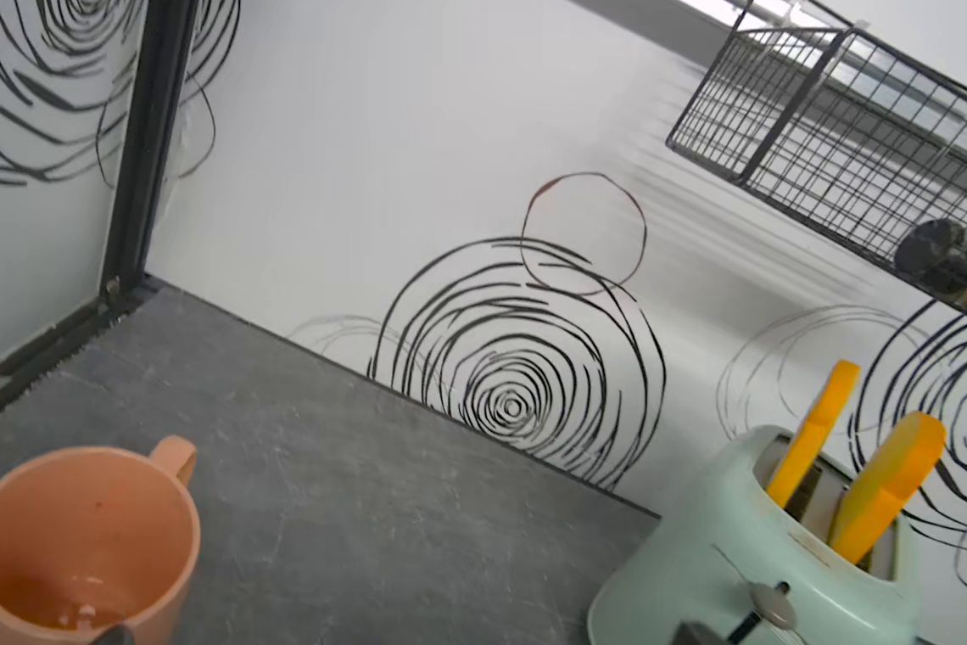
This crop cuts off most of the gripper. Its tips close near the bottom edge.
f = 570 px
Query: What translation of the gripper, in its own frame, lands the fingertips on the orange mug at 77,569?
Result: The gripper should go 16.3 cm left, 15.1 cm down and 13.8 cm forward.
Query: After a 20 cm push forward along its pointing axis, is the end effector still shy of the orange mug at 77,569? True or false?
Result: false
